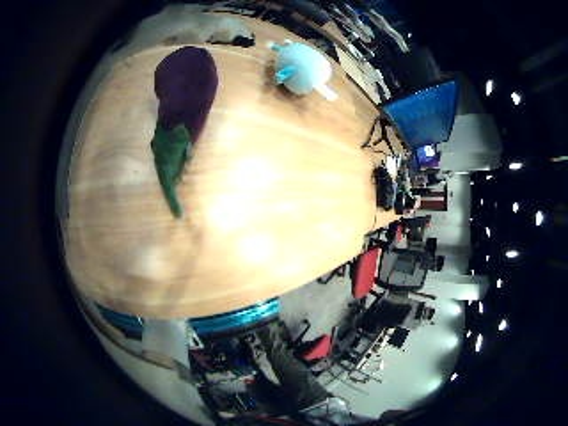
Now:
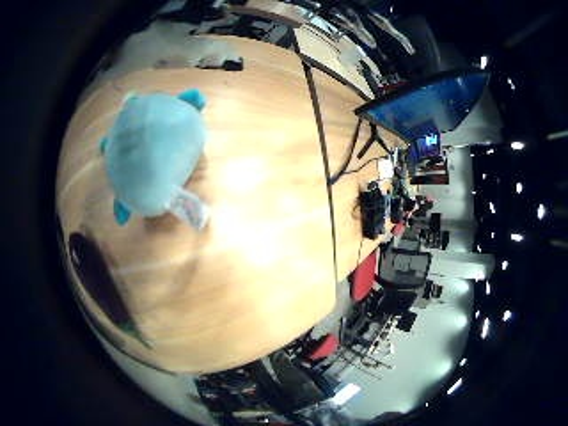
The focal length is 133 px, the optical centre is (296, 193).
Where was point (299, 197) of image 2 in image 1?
[347, 137]
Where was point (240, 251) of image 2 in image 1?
[320, 144]
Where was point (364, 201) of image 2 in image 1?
[380, 173]
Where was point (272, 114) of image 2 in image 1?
[335, 92]
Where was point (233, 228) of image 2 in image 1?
[319, 130]
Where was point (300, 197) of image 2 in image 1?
[348, 137]
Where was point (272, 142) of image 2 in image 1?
[336, 104]
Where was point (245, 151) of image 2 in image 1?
[326, 100]
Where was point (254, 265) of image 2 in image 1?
[325, 159]
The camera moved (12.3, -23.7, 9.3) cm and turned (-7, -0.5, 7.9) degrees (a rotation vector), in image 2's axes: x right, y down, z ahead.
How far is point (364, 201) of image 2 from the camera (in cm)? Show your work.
Same point in image 1: (380, 173)
Lens distortion: too large to triangulate
Depth ~ 44.3 cm
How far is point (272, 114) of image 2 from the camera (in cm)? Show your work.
Same point in image 1: (335, 92)
Lens distortion: too large to triangulate
Depth ~ 21.4 cm
